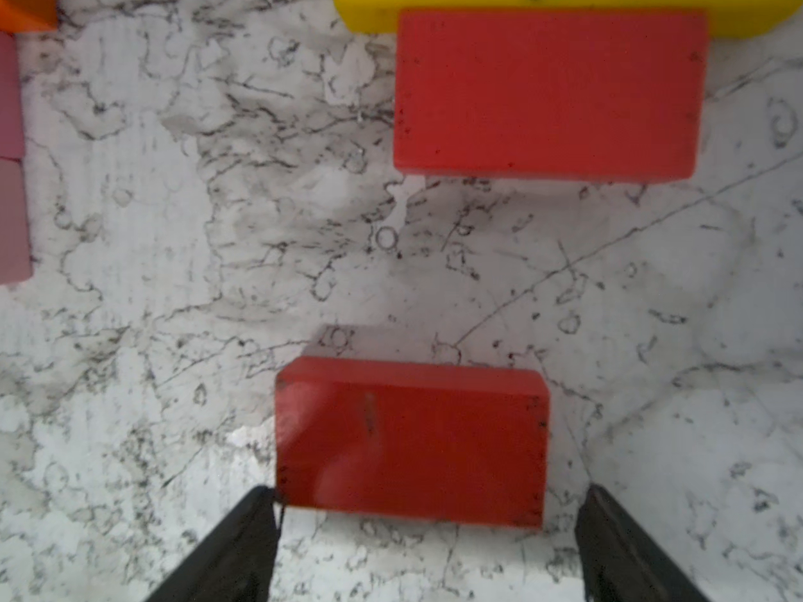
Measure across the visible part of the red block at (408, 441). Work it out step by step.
Physical size ≈ 6.0 cm
Edge pixels: (275, 433), (546, 450)
Apparent size = √((546 - 275)² + (450 - 433)²) = 272 px
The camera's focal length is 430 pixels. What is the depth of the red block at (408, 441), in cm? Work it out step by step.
Distance from the camera = focal length × physical size / apparent size = 430 × 6.0 / 272 = 9.5 cm
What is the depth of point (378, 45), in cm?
10.3
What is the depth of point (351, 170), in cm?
10.7
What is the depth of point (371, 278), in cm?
10.9
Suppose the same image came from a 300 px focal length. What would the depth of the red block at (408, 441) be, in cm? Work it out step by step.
Distance from the camera = focal length × physical size / apparent size = 300 × 6.0 / 272 = 6.6 cm
